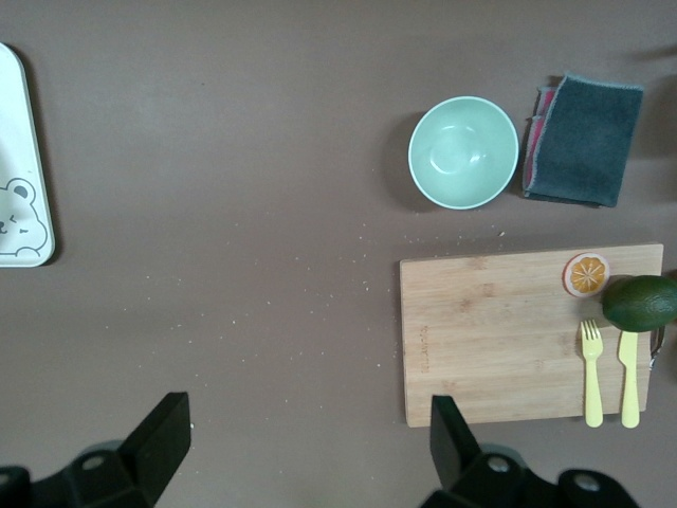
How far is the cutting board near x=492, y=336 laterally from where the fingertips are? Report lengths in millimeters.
right by 211
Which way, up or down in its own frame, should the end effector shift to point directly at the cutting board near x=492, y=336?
down
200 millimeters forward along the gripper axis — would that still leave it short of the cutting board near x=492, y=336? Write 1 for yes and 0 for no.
1
